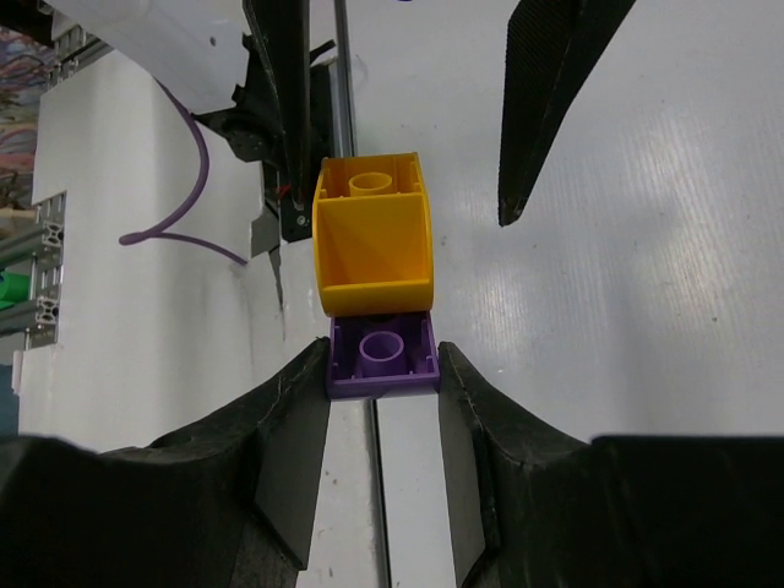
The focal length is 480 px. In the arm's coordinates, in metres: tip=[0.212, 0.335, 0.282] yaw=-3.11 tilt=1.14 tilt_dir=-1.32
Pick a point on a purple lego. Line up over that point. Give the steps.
Purple lego: pixel (382, 355)
Spot straight below the gripper: (384, 351)
Error right in the picture ≈ 0.003 m
Error up in the picture ≈ -0.002 m
Picture right, in the arm's axes = (cos(yaw), sin(yaw)) = (cos(-3.11), sin(-3.11)) = (-1.000, -0.032)
Picture up, in the arm's axes = (-sin(yaw), cos(yaw)) = (0.032, -1.000)
Move = error right · picture right + error up · picture up = 0.003 · (-1.000, -0.032) + (-0.002) · (0.032, -1.000) = (-0.003, 0.002) m
Goal = tip + move = (0.212, 0.335) + (-0.003, 0.002) = (0.209, 0.337) m
Length of the move = √((-0.003)² + 0.002²) = 0.004 m
Lined up to begin with (within 0.02 m)? 0.004 < 0.02, so yes
